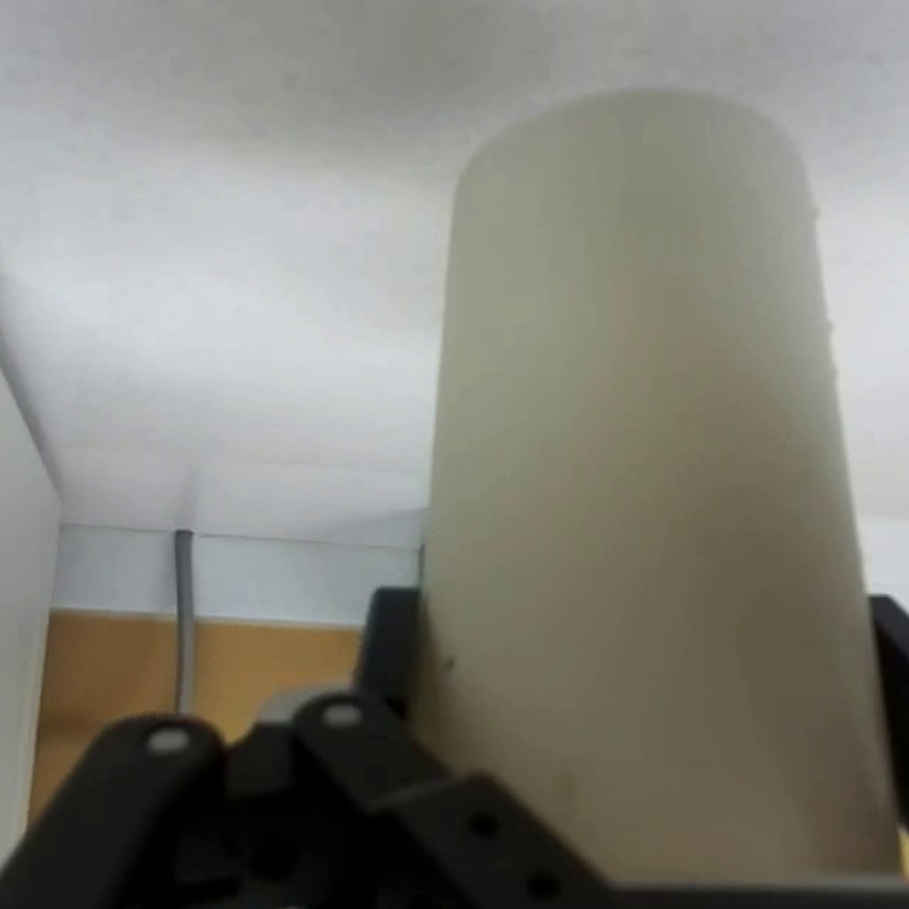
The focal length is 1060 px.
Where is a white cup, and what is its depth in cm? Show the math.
Pixel: (644, 436)
Edge pixels: (428, 531), (847, 474)
Size in the image = sqrt((847 - 428)^2 + (531 - 474)^2) = 423 px
True size: about 6.1 cm
Distance = focal length * true size / size in the image = 1060 * 6.1 / 423 = 15.3 cm
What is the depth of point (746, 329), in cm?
15.1
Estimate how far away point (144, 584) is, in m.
0.646
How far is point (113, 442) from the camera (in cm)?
48.8
